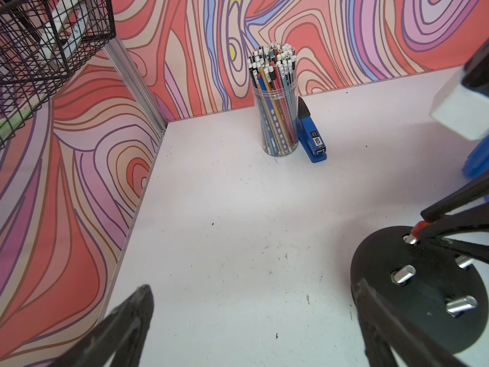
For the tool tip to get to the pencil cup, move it 0.044 m right, 0.036 m up and 0.323 m forward.
